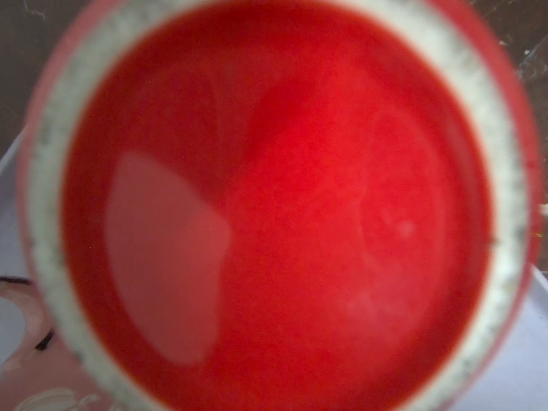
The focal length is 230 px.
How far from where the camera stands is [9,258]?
13.0 cm

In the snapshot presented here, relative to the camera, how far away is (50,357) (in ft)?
0.354

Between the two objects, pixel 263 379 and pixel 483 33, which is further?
pixel 483 33

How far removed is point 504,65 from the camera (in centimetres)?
10.7

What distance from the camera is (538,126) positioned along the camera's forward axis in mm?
110

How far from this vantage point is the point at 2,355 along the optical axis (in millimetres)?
141

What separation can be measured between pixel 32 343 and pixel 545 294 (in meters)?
0.253

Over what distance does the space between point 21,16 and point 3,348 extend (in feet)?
0.570

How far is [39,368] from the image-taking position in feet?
0.335

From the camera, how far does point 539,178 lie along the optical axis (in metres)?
0.114

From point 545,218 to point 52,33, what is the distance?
26.1 centimetres

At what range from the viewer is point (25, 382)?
96mm

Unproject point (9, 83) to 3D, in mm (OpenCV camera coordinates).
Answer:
(-135, -58, 117)

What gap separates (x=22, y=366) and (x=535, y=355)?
0.258 m

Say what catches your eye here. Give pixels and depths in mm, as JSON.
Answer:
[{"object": "handle", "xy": [0, 320], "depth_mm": 137}]

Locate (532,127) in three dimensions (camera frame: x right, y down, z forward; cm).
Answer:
(12.5, -3.5, 11.0)

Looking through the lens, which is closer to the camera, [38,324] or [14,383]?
[14,383]

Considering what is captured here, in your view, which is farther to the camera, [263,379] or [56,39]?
[56,39]
